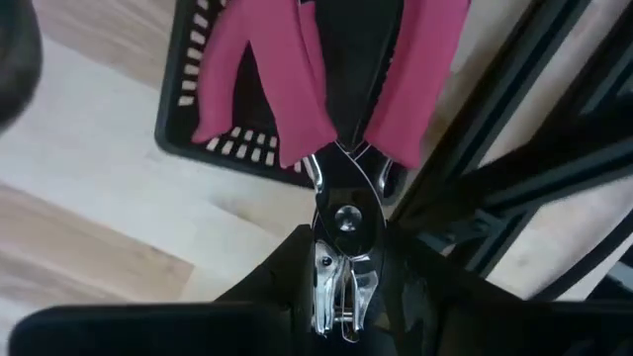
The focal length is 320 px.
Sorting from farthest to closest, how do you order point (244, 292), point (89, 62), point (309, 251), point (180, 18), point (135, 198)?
point (135, 198)
point (89, 62)
point (180, 18)
point (309, 251)
point (244, 292)

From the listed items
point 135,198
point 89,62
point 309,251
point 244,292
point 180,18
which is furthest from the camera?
point 135,198

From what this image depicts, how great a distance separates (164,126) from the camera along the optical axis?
0.134m

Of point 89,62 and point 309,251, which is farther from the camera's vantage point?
point 89,62

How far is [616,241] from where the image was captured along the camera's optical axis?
22.6 centimetres

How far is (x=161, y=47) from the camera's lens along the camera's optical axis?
0.175 metres

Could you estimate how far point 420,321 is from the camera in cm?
6.9

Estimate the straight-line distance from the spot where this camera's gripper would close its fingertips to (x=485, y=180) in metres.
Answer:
0.081

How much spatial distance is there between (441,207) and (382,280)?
8.6 centimetres

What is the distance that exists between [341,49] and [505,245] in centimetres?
16.2

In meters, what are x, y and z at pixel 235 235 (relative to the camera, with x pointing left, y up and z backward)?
(0.054, -0.035, -0.209)

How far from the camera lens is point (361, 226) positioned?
0.329ft

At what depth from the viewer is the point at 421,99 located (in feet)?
0.303

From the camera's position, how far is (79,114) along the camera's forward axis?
0.180 m

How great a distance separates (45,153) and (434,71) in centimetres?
21.3

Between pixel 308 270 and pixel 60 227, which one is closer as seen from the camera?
pixel 308 270

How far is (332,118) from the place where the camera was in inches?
7.54

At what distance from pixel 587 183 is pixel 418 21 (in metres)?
0.098

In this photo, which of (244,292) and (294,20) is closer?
(244,292)

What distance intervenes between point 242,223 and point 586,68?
23.3 centimetres

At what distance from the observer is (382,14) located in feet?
0.590

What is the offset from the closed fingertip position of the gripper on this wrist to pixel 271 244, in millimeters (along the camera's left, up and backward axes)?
(41, -23, -103)

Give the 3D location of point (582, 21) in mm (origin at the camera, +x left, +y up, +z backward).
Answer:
(-155, 95, -187)

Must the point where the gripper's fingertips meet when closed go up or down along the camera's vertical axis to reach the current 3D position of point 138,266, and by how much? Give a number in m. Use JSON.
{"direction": "down", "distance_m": 0.036}

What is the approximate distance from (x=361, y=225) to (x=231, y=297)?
5.1 centimetres

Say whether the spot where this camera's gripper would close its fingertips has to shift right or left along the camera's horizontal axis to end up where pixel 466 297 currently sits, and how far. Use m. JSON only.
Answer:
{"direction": "right", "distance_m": 0.017}

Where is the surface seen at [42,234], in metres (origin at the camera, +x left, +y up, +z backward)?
(0.171, -0.033, -0.195)
